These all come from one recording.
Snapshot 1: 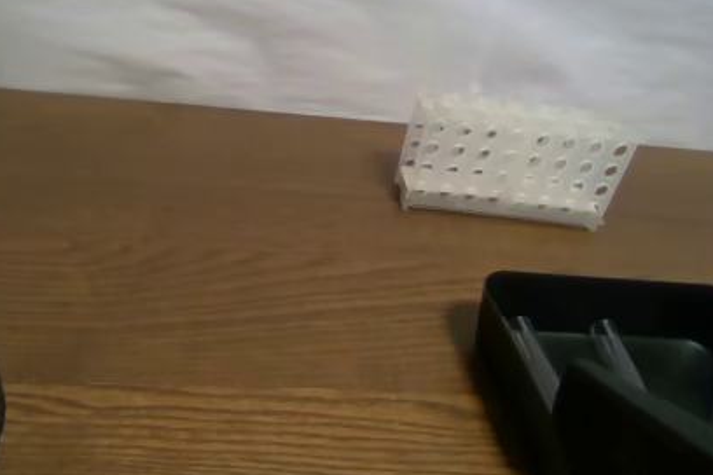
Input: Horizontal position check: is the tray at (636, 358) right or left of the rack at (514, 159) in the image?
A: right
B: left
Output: A
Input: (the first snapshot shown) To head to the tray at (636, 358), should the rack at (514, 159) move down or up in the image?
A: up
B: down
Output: B
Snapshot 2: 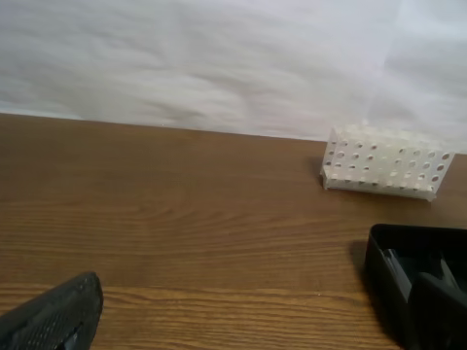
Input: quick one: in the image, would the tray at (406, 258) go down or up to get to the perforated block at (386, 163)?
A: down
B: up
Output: B
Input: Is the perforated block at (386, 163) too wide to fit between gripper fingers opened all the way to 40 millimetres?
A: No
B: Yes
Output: B
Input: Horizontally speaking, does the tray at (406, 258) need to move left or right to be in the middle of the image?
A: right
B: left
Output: B
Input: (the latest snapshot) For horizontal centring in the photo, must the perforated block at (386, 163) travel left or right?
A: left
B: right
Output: A
